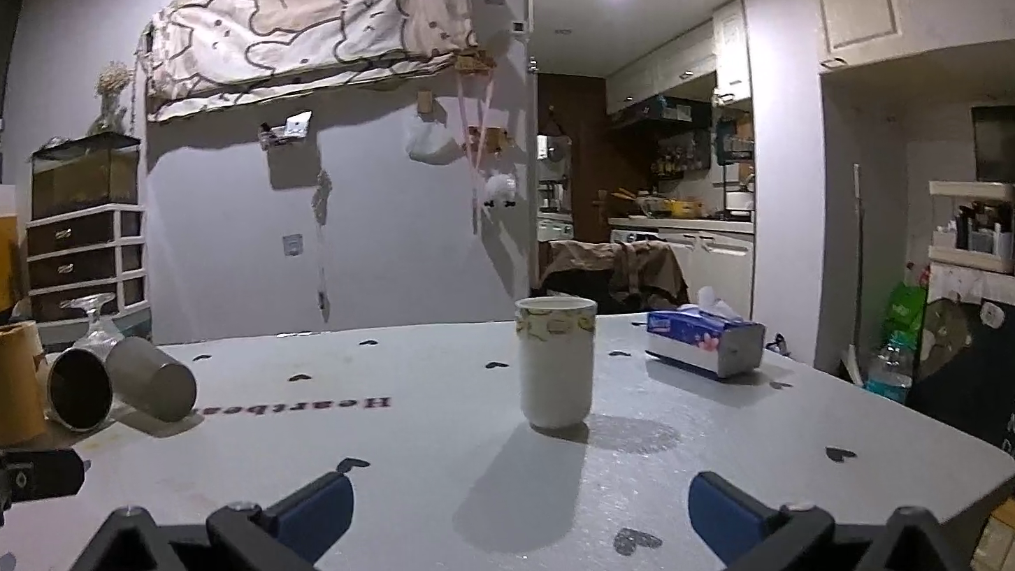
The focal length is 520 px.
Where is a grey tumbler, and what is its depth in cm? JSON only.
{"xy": [150, 381], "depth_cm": 39.7}
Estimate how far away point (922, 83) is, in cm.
122.5
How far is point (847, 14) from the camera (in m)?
1.24
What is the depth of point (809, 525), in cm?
7.8
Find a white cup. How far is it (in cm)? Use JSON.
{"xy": [554, 327], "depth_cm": 39.6}
